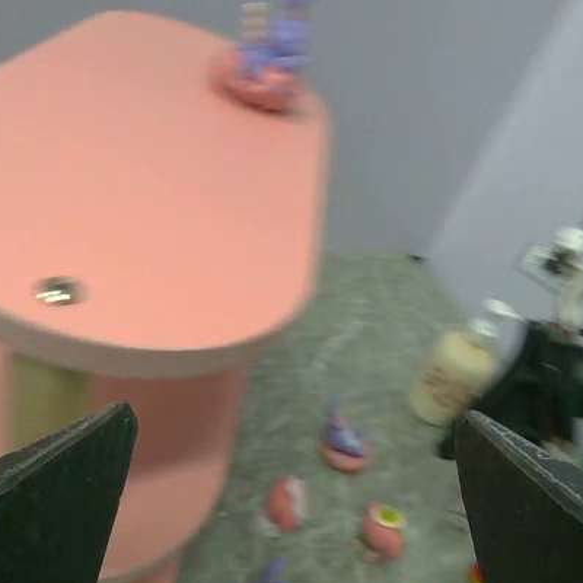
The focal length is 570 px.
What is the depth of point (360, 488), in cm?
65.6
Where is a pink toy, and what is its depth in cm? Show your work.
Pixel: (289, 499)
Opposite edges: (265, 501), (306, 514)
Span in pixels = √((306 - 265)² + (514 - 501)²) = 43 px
True span ≈ 4.2 cm
Depth = focal length × true span / span in pixels = 570 × 4.2 / 43 = 55.7 cm
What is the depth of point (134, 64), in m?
0.363
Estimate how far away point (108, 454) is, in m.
0.134
